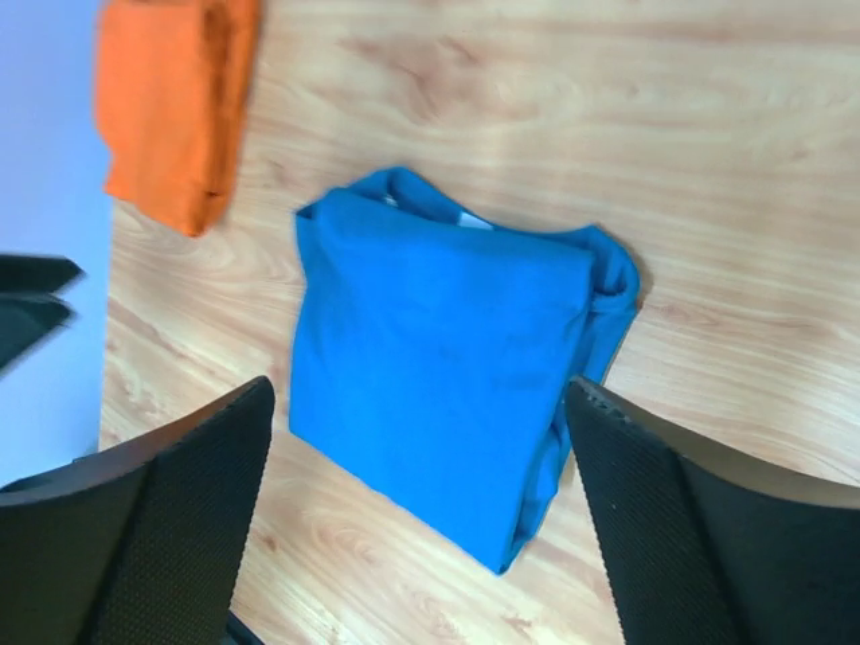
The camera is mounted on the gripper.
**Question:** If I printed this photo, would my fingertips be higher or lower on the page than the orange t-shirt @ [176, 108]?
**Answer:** lower

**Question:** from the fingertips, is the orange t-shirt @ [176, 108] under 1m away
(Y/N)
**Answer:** Y

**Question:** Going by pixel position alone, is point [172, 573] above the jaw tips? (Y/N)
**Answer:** N

